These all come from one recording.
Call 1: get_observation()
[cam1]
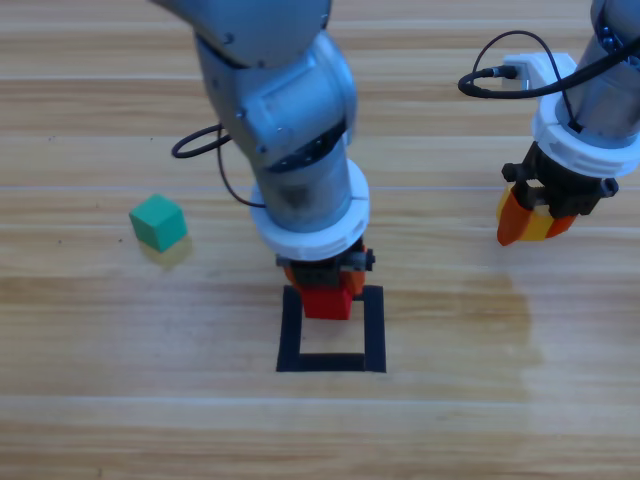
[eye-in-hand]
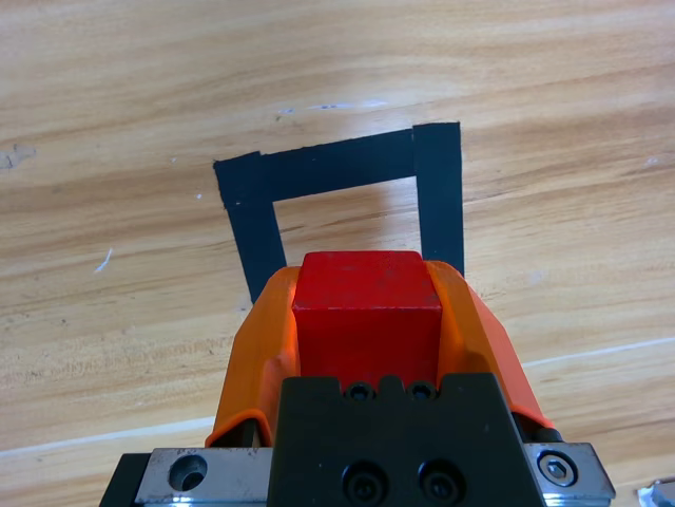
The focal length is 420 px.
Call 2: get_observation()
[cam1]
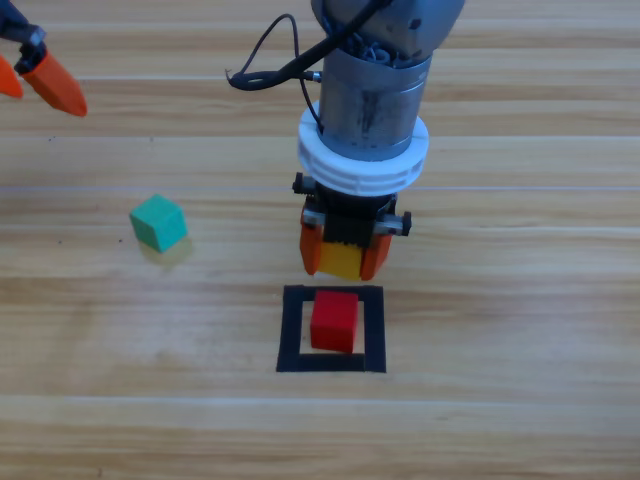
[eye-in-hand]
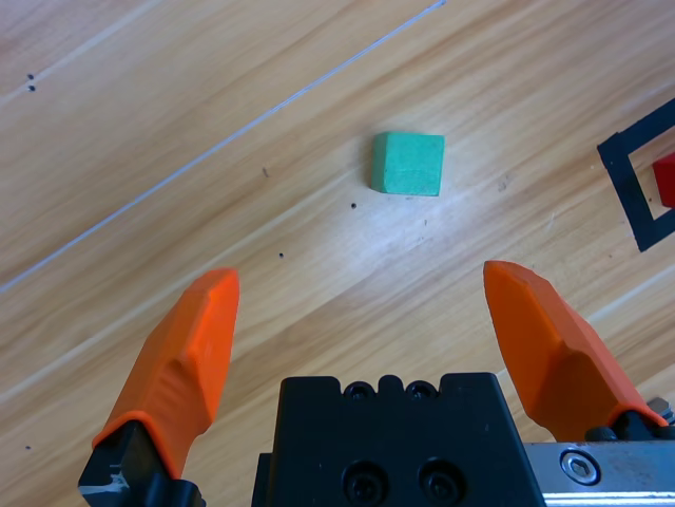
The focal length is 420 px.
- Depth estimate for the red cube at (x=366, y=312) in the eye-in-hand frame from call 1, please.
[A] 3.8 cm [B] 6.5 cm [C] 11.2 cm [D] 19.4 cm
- C
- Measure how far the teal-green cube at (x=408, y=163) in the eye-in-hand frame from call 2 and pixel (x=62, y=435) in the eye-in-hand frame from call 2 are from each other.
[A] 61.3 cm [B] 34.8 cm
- B
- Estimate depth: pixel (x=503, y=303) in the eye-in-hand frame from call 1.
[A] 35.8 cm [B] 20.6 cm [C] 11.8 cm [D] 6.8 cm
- B
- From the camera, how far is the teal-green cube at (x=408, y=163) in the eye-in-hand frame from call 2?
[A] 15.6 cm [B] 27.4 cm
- B
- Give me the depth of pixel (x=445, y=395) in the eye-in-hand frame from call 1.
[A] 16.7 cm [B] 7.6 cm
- B
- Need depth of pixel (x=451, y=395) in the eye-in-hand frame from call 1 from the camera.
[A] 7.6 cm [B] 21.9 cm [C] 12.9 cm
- A
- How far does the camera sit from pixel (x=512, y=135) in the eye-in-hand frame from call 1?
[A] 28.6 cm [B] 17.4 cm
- B
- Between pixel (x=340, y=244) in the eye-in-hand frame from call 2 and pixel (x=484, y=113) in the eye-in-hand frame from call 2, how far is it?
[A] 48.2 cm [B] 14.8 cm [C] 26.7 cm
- B
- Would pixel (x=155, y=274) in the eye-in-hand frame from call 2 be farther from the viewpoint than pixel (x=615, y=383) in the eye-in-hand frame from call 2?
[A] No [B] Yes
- B
